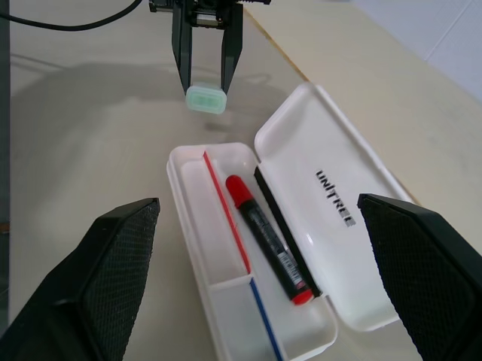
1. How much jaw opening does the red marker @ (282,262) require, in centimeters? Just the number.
1.6
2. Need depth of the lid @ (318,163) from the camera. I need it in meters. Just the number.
0.248
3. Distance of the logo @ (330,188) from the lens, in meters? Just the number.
0.237
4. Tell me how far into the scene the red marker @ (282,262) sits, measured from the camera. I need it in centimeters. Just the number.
23.4
